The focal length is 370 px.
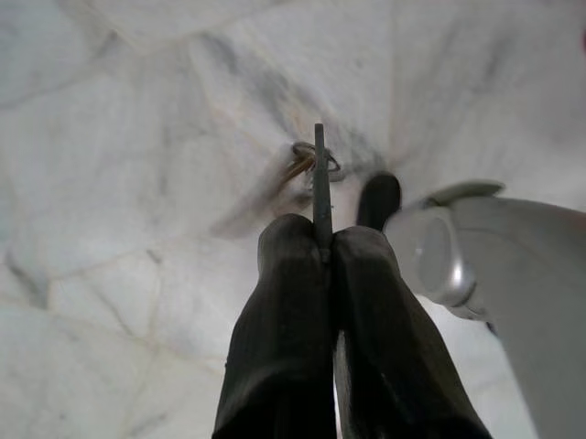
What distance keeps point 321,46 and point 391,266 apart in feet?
2.056

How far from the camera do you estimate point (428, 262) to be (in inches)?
11.57

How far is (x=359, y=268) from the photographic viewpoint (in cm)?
7.3

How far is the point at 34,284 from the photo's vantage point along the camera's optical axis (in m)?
0.687

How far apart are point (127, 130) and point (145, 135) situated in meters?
0.032

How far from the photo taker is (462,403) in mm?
57

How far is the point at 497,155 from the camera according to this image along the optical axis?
0.629 metres

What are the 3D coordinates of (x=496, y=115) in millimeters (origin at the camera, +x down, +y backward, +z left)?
(-171, -624, -337)

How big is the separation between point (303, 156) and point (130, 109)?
1.029 ft

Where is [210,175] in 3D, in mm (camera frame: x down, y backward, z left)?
(-74, -655, 151)

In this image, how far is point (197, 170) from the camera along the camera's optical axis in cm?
65.6

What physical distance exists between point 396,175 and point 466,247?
388mm

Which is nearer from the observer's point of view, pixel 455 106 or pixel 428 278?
pixel 428 278

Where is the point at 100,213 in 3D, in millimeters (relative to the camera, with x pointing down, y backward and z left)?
(-7, -670, 353)

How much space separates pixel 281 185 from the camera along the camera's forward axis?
0.650m

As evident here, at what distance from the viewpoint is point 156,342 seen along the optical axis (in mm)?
690

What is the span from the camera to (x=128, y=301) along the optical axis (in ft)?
2.245

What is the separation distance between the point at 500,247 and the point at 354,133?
0.452 meters

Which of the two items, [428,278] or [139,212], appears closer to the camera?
[428,278]

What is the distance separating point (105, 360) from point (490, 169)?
776 mm

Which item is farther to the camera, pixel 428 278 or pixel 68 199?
pixel 68 199
